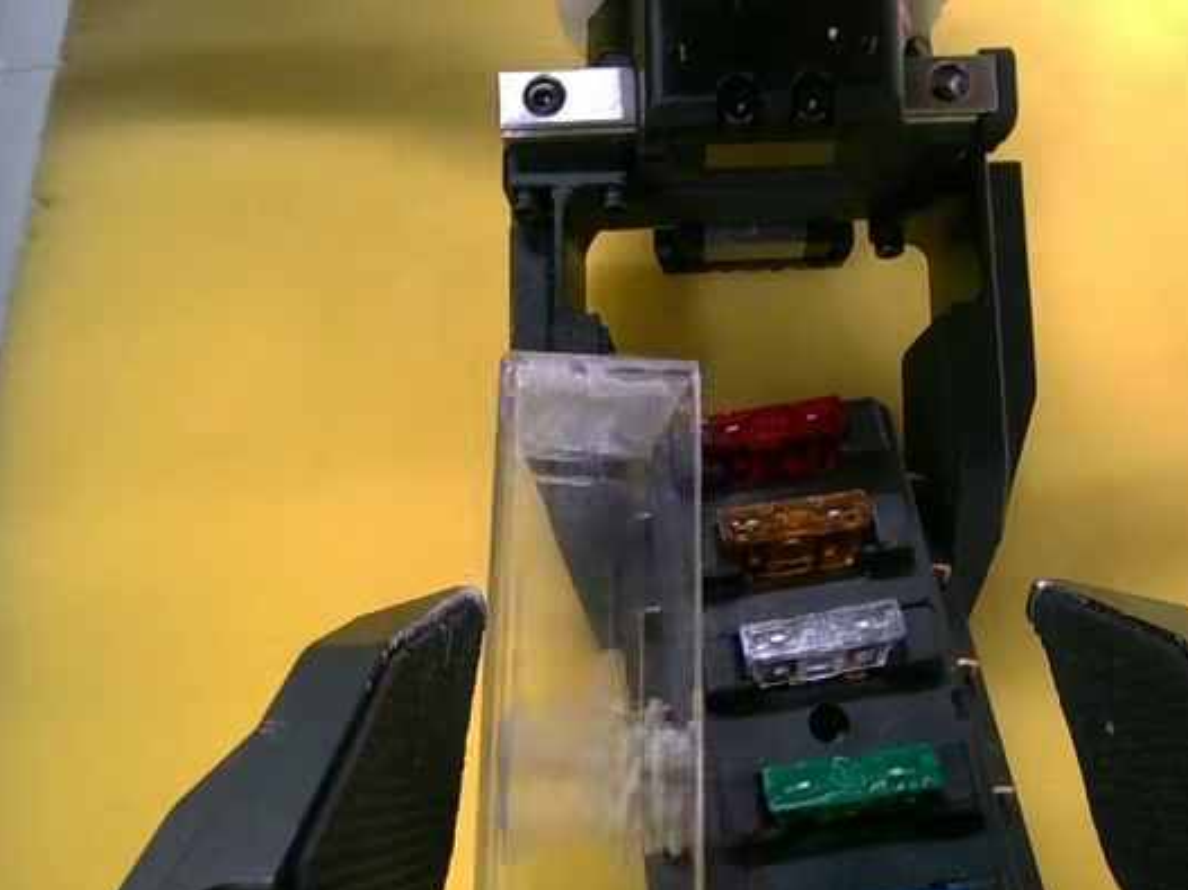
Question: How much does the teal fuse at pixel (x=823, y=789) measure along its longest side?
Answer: around 0.8 in

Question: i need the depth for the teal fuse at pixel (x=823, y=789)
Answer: around 4.1 in

